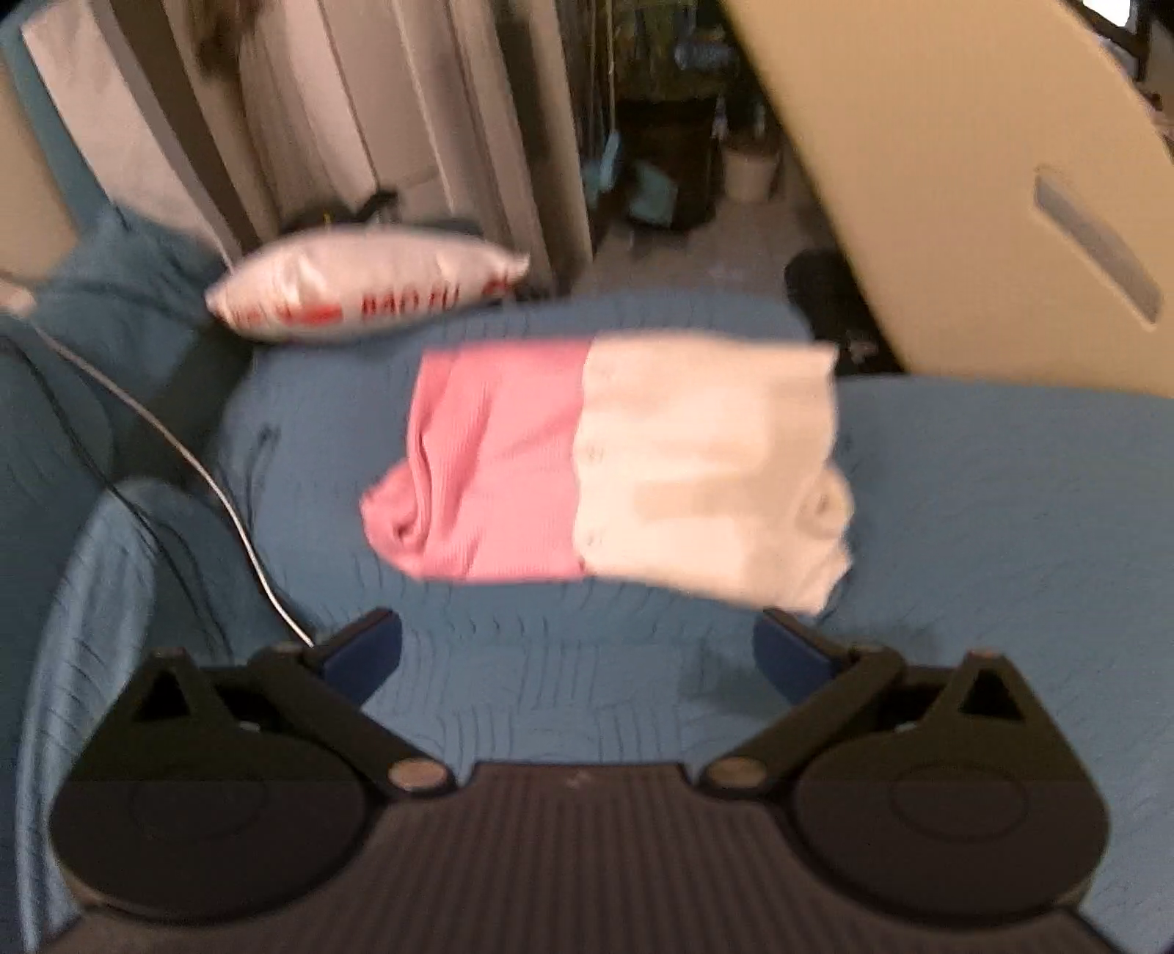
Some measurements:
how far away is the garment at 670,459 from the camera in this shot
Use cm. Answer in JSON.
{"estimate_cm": 37.0}
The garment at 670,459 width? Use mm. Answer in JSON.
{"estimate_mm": 184}
